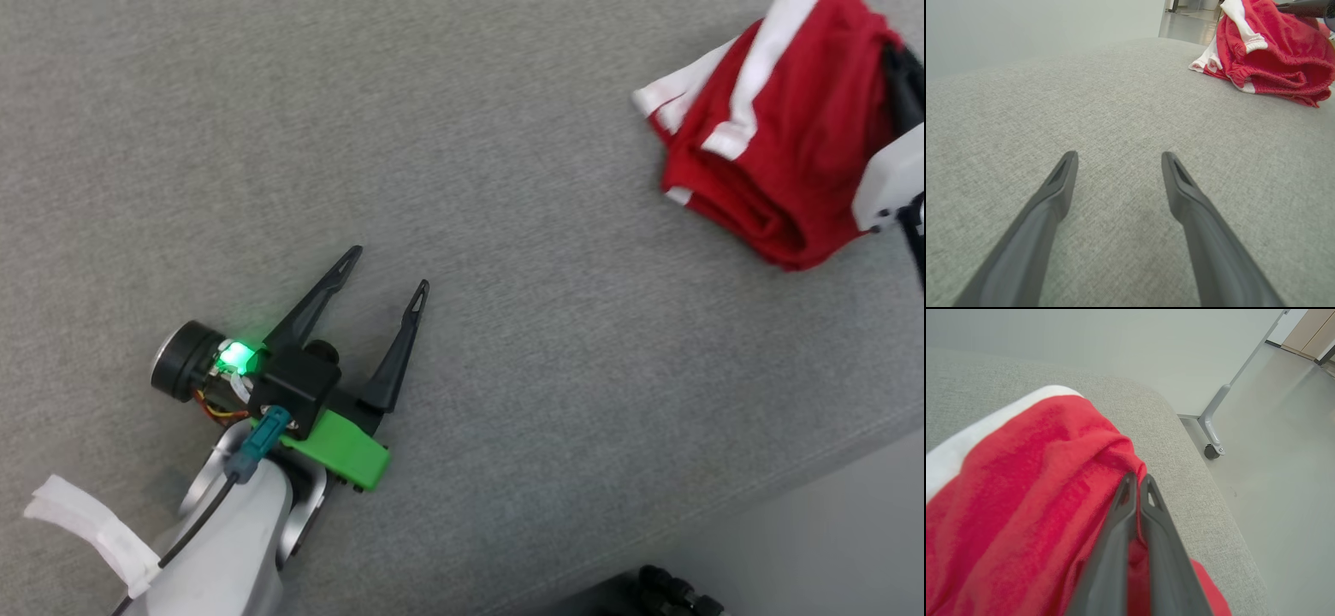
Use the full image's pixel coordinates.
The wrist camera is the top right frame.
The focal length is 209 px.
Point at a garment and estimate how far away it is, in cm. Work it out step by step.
Location: (1275, 51)
Edges: (1216, 28), (1334, 79)
Span in pixels = sqrt((1334 - 1216)**2 + (79 - 28)**2) = 129 px
Physical span ~ 14.4 cm
Distance from the camera = focal length * physical span / span in pixels = 209 * 14.4 / 129 = 23.3 cm
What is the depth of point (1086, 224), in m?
0.09
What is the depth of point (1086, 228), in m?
0.09
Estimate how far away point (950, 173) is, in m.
0.11
